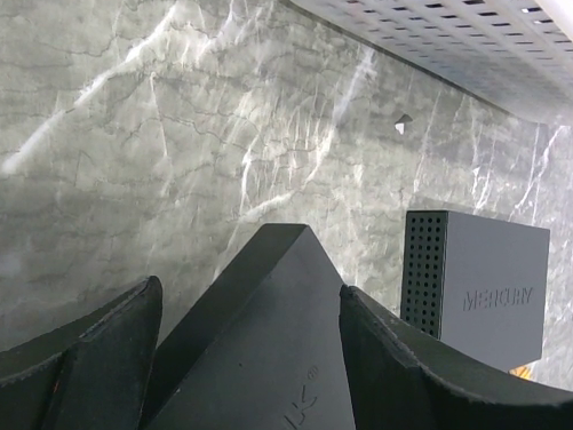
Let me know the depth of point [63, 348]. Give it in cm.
8.4

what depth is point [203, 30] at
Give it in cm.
16.5

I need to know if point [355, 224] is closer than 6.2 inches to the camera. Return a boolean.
false

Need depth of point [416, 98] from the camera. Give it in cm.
26.5

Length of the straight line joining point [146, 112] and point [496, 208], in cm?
28.3

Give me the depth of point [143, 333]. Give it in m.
0.127

